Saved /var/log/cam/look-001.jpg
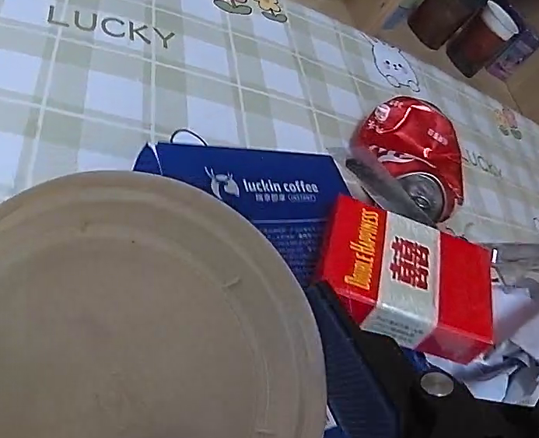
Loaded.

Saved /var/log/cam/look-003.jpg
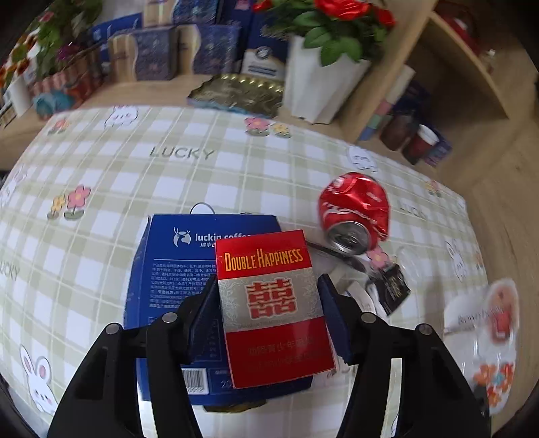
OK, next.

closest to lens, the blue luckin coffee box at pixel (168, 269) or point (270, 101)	the blue luckin coffee box at pixel (168, 269)
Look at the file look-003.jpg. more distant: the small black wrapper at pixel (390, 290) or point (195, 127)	point (195, 127)
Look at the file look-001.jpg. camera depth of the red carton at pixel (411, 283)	0.201 metres
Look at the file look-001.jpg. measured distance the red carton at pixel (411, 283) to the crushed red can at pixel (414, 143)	0.182 metres
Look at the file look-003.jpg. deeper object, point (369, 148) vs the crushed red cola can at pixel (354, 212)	point (369, 148)
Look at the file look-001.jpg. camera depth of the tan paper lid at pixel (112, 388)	0.082 metres
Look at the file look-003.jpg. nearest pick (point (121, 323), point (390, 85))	point (121, 323)
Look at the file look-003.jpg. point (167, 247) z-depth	0.148 metres
